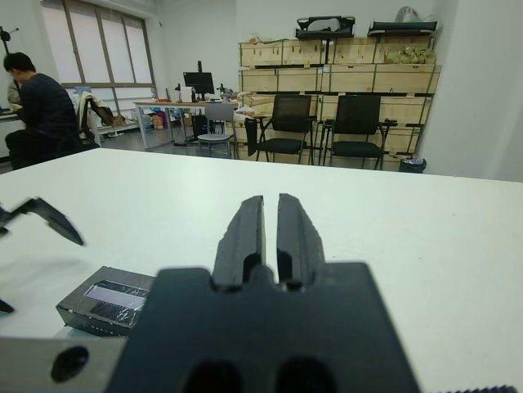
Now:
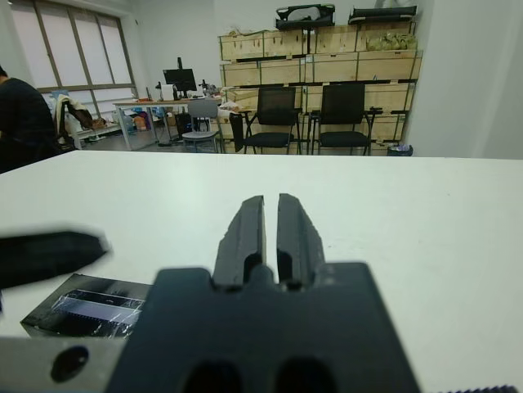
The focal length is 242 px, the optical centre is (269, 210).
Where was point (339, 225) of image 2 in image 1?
[343, 235]
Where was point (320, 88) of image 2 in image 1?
[336, 97]
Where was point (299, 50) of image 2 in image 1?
[317, 59]
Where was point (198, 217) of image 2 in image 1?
[210, 219]
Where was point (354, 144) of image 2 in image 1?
[366, 155]
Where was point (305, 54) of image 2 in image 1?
[322, 64]
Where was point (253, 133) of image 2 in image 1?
[267, 138]
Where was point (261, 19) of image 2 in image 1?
[281, 27]
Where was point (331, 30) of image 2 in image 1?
[350, 42]
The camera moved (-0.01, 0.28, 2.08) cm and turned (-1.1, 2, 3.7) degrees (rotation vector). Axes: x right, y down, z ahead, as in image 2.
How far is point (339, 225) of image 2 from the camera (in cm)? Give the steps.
In image 1: (343, 235)
Lens distortion: small
Without the rotation = (343, 235) rotated by (1.1, -2, -3.7) degrees = (335, 226)
Disparity in x = 335 − 339 = -4 px, too small to triangulate
Estimated depth ≈ 35.5 cm
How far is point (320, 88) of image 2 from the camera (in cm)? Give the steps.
In image 1: (336, 97)
Lens distortion: small
Without the rotation = (336, 97) rotated by (1.1, -2, -3.7) degrees = (320, 88)
Disparity in x = 320 − 320 = 0 px, too small to triangulate
Estimated depth ≈ 277.1 cm
